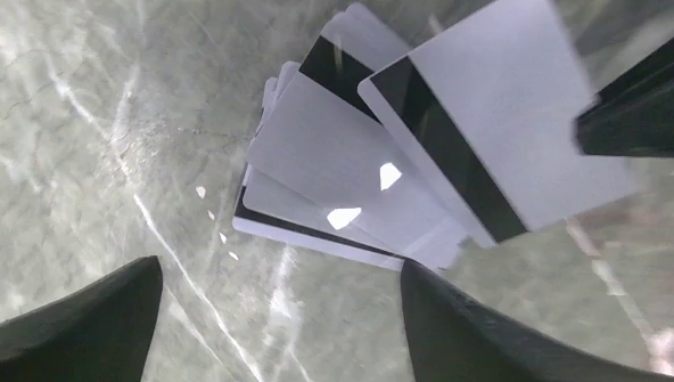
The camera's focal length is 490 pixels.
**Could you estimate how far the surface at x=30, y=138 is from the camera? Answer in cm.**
It's 16.6 cm away.

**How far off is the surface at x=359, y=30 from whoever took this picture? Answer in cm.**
About 15.5 cm.

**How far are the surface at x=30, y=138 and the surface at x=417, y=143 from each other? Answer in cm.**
My estimate is 13.4 cm.

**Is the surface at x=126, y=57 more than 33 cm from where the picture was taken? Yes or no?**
No

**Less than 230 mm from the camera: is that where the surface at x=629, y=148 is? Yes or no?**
Yes

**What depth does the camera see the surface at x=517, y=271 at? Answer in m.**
0.211 m from the camera.

